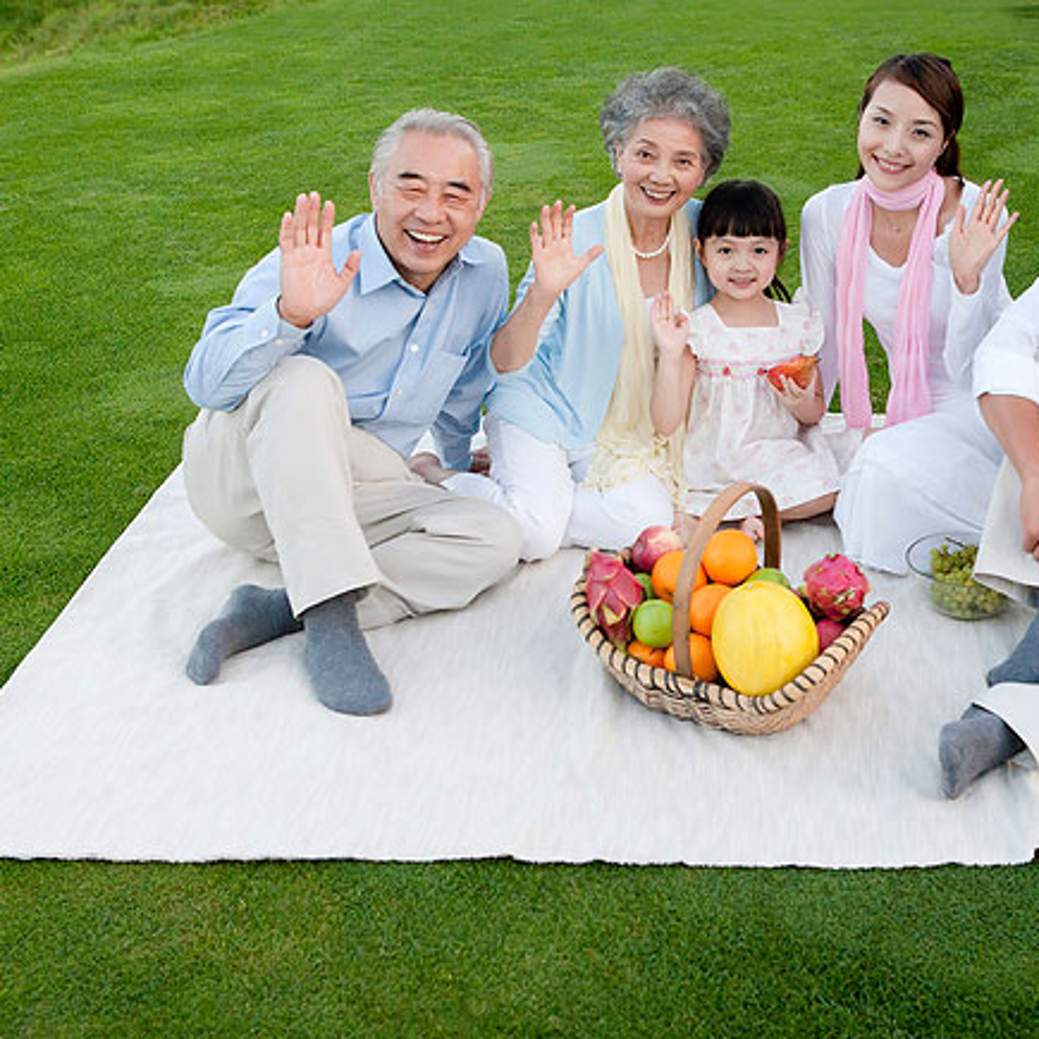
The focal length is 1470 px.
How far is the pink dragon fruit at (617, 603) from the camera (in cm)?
318.8
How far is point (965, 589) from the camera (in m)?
3.62
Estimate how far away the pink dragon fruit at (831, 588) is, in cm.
313.3
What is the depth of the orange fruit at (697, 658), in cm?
310.2
